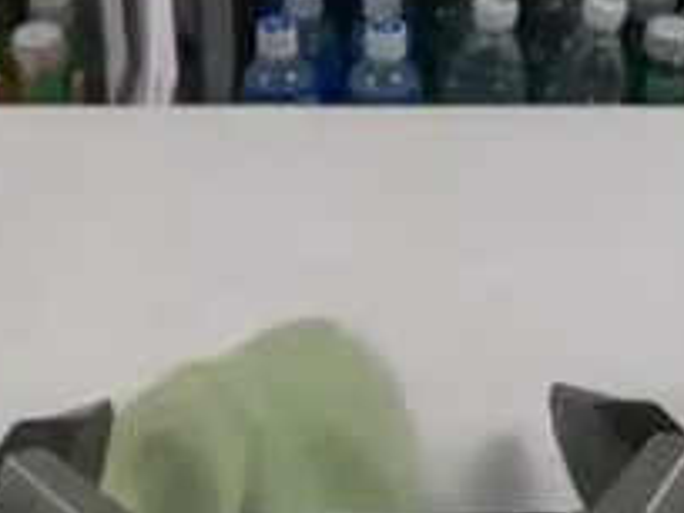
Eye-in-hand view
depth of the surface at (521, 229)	27.9 cm.
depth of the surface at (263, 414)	22.8 cm.
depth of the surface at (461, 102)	85.6 cm.
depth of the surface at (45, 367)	23.9 cm.
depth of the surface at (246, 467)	21.8 cm.
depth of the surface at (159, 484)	21.6 cm.
